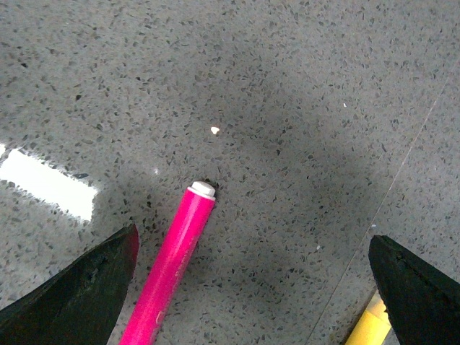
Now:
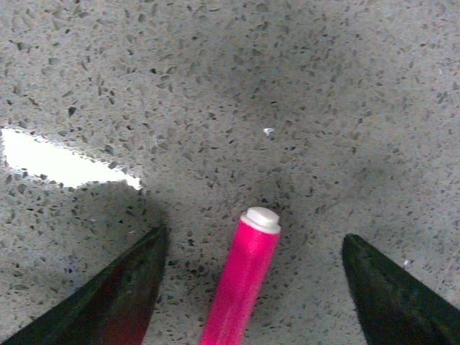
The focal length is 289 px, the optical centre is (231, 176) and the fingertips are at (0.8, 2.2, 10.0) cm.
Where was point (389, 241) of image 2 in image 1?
[304, 227]
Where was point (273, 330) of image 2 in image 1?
[206, 288]
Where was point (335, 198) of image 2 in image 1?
[262, 186]
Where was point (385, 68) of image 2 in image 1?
[303, 97]
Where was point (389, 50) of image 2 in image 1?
[306, 85]
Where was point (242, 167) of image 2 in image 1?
[193, 153]
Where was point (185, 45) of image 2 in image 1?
[162, 64]
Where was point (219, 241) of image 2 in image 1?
[170, 206]
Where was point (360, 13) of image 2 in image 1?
[286, 59]
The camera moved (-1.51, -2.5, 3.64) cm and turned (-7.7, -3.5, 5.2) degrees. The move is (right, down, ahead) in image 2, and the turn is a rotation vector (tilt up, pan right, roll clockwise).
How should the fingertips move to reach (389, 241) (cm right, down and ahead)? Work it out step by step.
Same point in image 1: (304, 227)
Lens distortion: small
Corrected for the turn = (304, 227) rotated by (7.7, 3.5, -5.2) degrees = (325, 181)
Shift in x = 325 - 389 = -64 px
Pixels from centre = 325 - 231 = 94 px
Depth = (focal length * move right - pixels from centre * move ahead) / shift = (289 * (-1.51) - 94 * 3.64) / (-64) = (-436.39 - 342.16) / (-64) = -778.55 / (-64) = 12.2 cm
Right of the camera = (x - centre x) * depth / focal length = (389 - 231) * 12.2 / 289 = 6.7 cm
Down from the camera = (y - centre y) * depth / focal length = (241 - 176) * 12.2 / 289 = 2.7 cm
Offset = (right, down, depth) - fingertips = (6.7, 2.7, 12.2) - (0.8, 2.2, 10.0) = (5.9, 0.5, 2.2) cm
Between the fingers? no
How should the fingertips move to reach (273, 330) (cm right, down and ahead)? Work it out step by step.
Same point in image 1: (206, 288)
Lens distortion: small
Corrected for the turn = (206, 288) rotated by (7.7, 3.5, -5.2) degrees = (232, 246)
Shift in y = 246 - 330 = -84 px
Pixels from centre = 246 - 176 = 70 px
Depth = (focal length * move down - pixels from centre * move ahead) / shift = (289 * (-2.5) - 70 * 3.64) / (-84) = (-722.5 - 254.8) / (-84) = -977.3 / (-84) = 11.6 cm
Right of the camera = (x - centre x) * depth / focal length = (273 - 231) * 11.6 / 289 = 1.7 cm
Down from the camera = (y - centre y) * depth / focal length = (330 - 176) * 11.6 / 289 = 6.2 cm
Offset = (right, down, depth) - fingertips = (1.7, 6.2, 11.6) - (0.8, 2.2, 10.0) = (0.9, 4.0, 1.6) cm
Between the fingers? no
